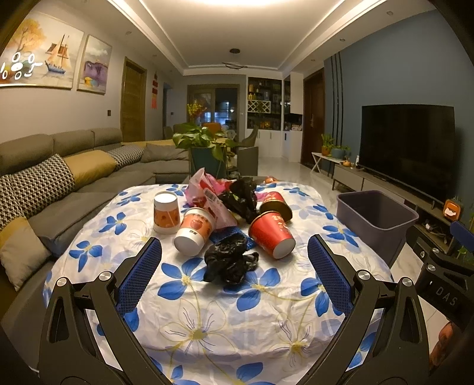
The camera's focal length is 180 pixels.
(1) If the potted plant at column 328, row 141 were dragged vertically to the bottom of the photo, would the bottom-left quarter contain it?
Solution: no
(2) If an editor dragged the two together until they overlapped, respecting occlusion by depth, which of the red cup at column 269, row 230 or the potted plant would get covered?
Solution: the potted plant
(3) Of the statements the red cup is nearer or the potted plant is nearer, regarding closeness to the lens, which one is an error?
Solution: the potted plant is nearer
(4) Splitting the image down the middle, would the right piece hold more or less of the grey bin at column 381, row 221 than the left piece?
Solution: more
